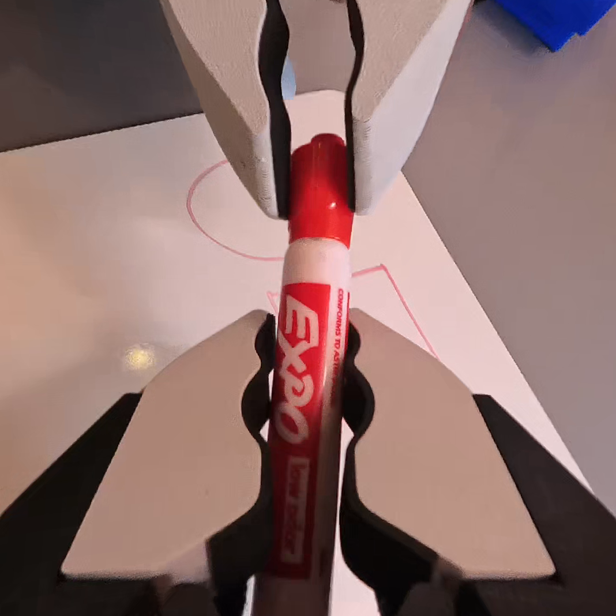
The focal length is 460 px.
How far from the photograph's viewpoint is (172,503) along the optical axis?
70 mm

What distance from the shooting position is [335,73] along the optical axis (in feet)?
0.932

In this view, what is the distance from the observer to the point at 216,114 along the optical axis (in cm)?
11.2

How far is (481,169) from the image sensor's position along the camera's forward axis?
28.7cm

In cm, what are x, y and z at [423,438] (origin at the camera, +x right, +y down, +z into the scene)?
(2.1, 2.4, 8.2)

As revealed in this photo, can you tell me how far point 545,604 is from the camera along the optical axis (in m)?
0.056

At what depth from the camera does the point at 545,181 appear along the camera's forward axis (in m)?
0.298

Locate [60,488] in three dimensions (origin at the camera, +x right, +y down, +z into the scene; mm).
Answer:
(-40, 29, 73)

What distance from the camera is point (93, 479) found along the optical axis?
74mm

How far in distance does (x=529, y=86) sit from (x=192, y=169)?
0.802 ft

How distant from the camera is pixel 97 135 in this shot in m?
0.225

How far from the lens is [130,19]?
0.846 feet

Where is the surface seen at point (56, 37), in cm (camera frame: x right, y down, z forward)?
(-12.4, -13.2, 24.1)
